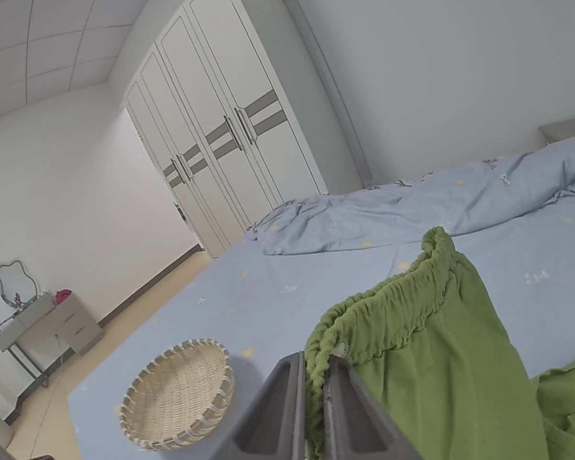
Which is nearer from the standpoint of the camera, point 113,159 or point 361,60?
point 361,60

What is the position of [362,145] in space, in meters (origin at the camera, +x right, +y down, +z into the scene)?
(0.506, -0.585, 1.606)

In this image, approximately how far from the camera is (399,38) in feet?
3.67

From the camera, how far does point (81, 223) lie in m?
3.16

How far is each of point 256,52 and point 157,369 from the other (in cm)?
140.9

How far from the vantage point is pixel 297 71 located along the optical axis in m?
1.29

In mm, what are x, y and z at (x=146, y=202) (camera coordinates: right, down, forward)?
(-2442, -479, 3977)

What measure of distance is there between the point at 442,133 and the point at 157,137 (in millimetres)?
2194

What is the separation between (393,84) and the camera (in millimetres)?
1283

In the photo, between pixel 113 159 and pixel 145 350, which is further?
pixel 113 159

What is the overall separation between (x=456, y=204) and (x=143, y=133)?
2488 mm

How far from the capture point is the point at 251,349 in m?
0.56

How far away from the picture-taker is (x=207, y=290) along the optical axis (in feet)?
3.37

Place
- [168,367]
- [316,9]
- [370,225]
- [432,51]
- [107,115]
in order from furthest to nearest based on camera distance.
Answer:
1. [107,115]
2. [316,9]
3. [432,51]
4. [370,225]
5. [168,367]

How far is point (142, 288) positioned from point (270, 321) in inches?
165.44

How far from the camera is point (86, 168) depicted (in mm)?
3319

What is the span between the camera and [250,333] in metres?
0.62

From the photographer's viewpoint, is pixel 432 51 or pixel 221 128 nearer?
pixel 432 51

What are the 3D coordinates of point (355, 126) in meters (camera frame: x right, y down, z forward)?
(0.450, -0.697, 1.561)

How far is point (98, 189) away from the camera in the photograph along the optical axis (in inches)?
136.57

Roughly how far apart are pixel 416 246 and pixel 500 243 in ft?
0.70

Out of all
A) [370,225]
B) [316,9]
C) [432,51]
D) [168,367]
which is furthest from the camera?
[316,9]

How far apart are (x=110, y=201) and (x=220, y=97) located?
10.899 ft
